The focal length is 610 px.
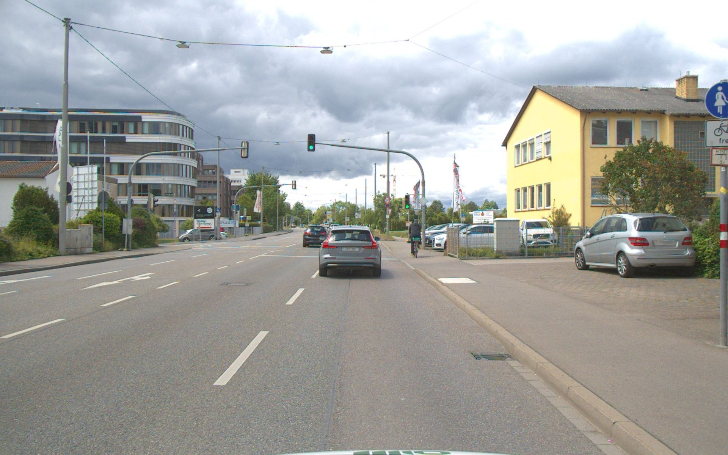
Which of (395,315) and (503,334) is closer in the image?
(503,334)

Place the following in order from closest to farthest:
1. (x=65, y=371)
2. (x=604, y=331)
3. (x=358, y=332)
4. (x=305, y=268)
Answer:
(x=65, y=371) → (x=604, y=331) → (x=358, y=332) → (x=305, y=268)

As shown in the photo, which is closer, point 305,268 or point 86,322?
point 86,322

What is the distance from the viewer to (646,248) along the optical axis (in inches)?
598

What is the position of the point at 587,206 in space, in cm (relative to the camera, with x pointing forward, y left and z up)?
(3619, -1283, 100)

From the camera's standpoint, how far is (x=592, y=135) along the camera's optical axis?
1398 inches

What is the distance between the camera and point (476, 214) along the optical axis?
6657 cm

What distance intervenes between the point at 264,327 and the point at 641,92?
4037cm

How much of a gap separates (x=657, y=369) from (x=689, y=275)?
34.9 ft

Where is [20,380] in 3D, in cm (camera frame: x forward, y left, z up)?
(610, 348, -148)

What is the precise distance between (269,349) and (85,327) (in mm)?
3287

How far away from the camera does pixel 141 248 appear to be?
1516 inches

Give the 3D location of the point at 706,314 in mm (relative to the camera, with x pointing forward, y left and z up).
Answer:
(9510, -5233, -1345)

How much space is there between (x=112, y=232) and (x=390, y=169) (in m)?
33.8

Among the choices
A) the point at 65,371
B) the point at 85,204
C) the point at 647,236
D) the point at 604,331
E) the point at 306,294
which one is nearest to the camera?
the point at 65,371

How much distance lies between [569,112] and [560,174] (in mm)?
3804

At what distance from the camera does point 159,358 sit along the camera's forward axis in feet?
23.7

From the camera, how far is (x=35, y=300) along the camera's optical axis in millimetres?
12962

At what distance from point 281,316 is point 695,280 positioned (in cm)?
1048

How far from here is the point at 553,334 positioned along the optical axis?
824 cm

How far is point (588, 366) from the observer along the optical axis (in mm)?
6435

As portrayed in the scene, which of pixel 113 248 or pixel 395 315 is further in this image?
pixel 113 248

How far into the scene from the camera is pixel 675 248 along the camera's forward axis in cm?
1525
